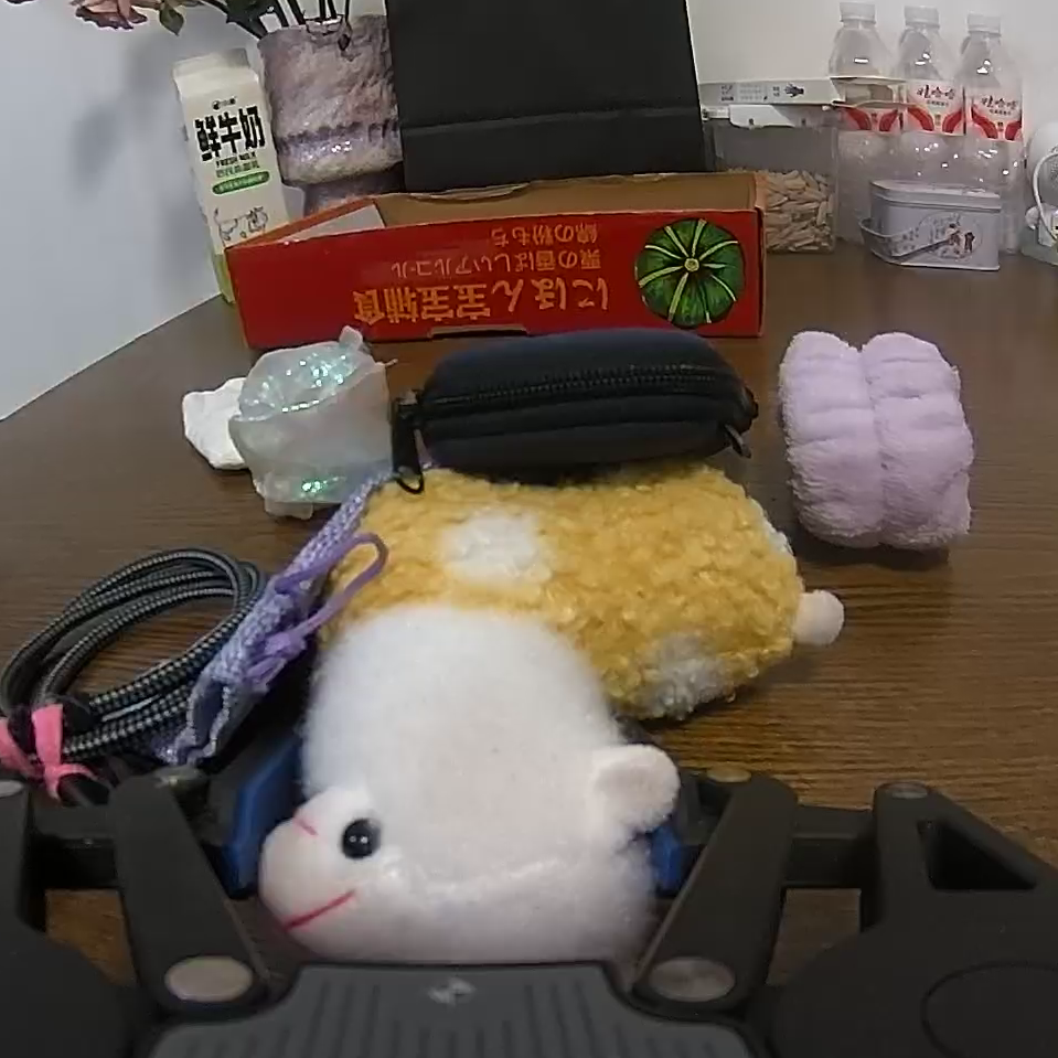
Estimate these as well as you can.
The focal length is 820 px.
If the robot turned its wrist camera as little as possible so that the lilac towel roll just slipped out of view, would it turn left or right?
left
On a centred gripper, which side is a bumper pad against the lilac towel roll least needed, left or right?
left
